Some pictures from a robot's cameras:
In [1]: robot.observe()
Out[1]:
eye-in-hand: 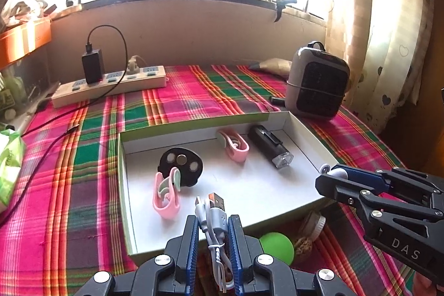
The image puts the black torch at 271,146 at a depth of 0.240 metres.
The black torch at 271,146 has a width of 0.027 metres.
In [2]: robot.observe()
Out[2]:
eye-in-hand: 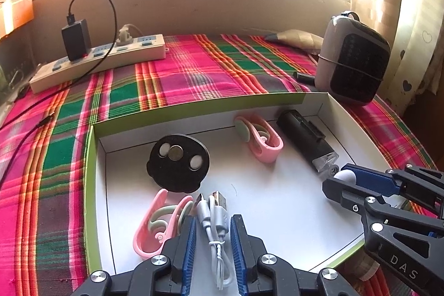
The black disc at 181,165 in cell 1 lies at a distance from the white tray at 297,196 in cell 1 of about 0.134 metres.
